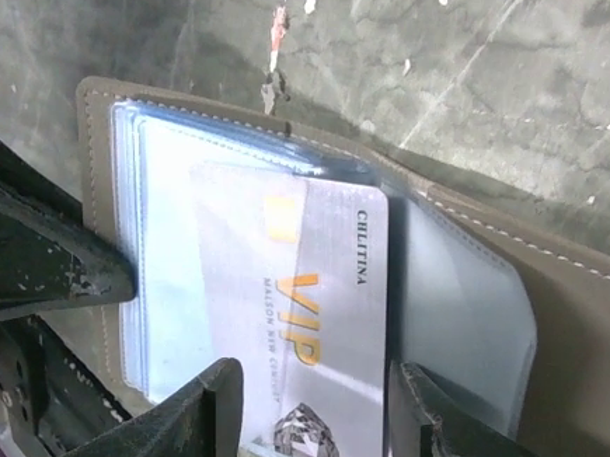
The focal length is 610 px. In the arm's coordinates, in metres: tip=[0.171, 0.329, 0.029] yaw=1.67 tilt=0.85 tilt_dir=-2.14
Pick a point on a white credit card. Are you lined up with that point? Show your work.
White credit card: pixel (292, 230)
Where the gripper would land if lowered vertically: (326, 369)
Gap right in the picture ≈ -0.008 m
Gap up in the picture ≈ 0.035 m
Picture right, in the arm's axes = (cos(yaw), sin(yaw)) = (cos(1.67), sin(1.67)) = (-0.099, 0.995)
Picture up, in the arm's axes = (-sin(yaw), cos(yaw)) = (-0.995, -0.099)
Move = gap right × picture right + gap up × picture up = -0.008 × (-0.099, 0.995) + 0.035 × (-0.995, -0.099) = (-0.034, -0.011) m
New position = tip + move = (0.171, 0.329) + (-0.034, -0.011) = (0.137, 0.318) m
Length of the move = √((-0.034)² + (-0.011)²) = 0.036 m
Lined up (within 0.02 m)? 0.036 ≥ 0.02, so no
